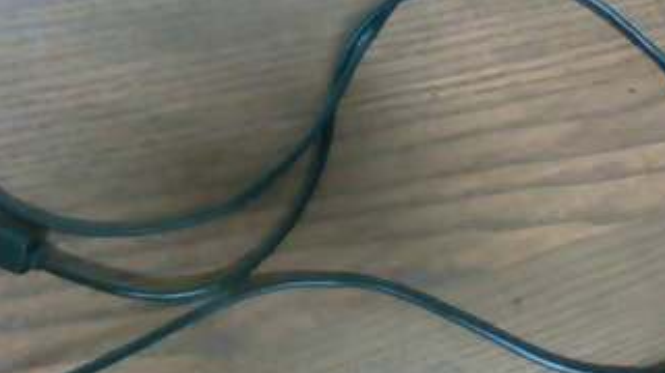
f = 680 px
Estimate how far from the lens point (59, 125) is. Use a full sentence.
Point (59, 125) is at a depth of 0.304 m.
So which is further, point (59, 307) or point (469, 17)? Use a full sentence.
Checking point (59, 307) against point (469, 17), the farther from the camera turns out to be point (469, 17).
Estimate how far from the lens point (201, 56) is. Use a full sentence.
The camera is separated from point (201, 56) by 0.317 m.
